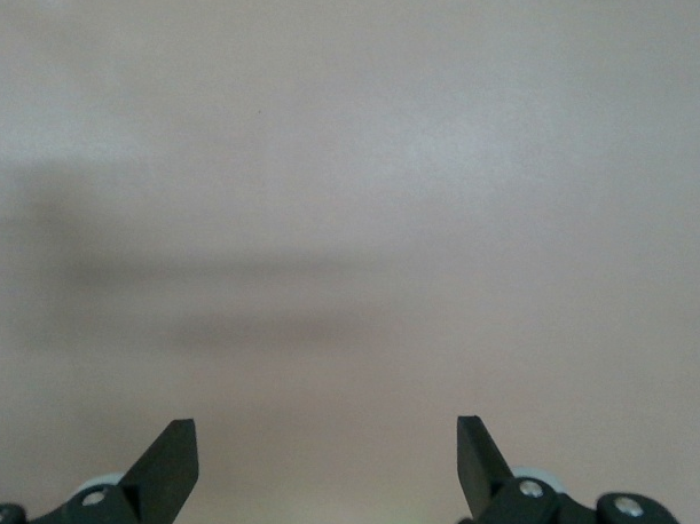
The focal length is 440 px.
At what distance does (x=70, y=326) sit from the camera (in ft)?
2.188

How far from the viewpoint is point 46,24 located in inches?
23.70

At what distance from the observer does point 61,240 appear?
25.50 inches

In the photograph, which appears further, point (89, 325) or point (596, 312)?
point (89, 325)

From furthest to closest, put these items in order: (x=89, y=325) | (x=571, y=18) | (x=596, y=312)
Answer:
(x=89, y=325) → (x=596, y=312) → (x=571, y=18)

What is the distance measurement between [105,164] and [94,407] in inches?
14.68

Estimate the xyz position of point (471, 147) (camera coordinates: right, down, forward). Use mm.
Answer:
(163, -155, 592)

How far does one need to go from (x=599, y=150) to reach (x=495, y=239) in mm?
179

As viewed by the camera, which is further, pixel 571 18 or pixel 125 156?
pixel 125 156

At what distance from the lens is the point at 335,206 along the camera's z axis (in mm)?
616

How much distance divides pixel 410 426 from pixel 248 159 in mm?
455

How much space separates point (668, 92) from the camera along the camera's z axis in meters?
0.564

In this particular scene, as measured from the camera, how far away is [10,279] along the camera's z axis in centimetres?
66.1

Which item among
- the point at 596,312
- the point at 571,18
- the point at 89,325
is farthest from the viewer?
the point at 89,325

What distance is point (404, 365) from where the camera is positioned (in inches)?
25.56

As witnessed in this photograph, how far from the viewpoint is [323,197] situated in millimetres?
614

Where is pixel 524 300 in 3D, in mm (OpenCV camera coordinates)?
(247, 54, 622)

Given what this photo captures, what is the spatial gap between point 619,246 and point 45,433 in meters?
0.902

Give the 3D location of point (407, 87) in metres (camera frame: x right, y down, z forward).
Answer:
(0.076, -0.232, 0.586)

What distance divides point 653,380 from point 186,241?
70.1cm

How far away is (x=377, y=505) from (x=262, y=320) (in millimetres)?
343

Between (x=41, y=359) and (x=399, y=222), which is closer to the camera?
(x=399, y=222)

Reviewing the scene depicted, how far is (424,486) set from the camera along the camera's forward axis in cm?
67.7
